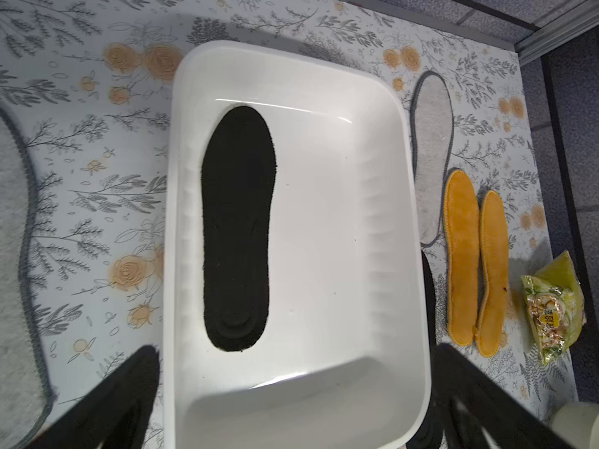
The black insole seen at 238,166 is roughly 6.5 cm across.
